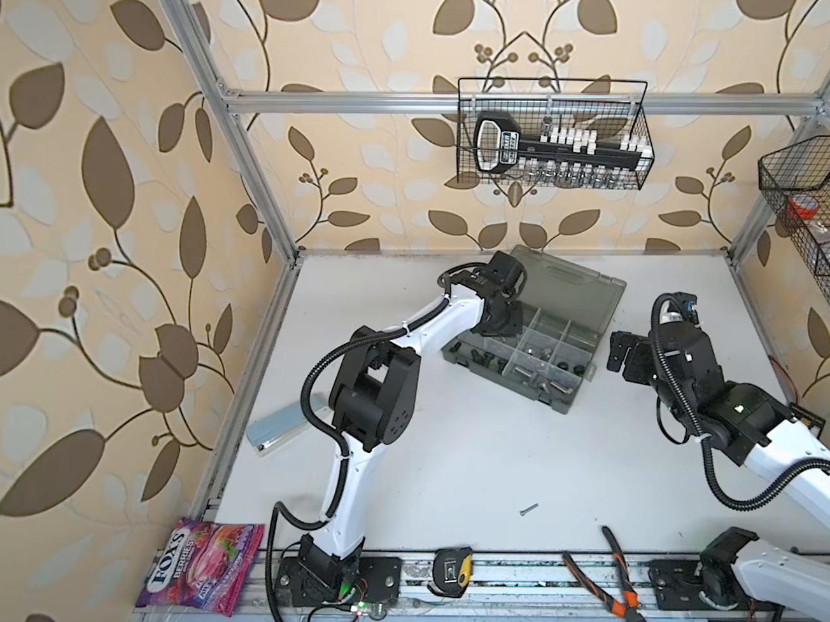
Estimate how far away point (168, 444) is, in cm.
81.3
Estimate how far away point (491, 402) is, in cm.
97.0
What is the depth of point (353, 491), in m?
0.609
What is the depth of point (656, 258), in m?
1.219
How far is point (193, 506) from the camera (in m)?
0.885
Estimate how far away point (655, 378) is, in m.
0.596
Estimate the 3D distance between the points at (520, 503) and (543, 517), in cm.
4.7
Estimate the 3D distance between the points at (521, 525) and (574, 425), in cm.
21.8
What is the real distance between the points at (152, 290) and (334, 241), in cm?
51.2
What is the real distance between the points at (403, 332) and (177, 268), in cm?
52.5
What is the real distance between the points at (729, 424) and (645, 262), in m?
0.761
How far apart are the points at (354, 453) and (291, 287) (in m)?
0.703
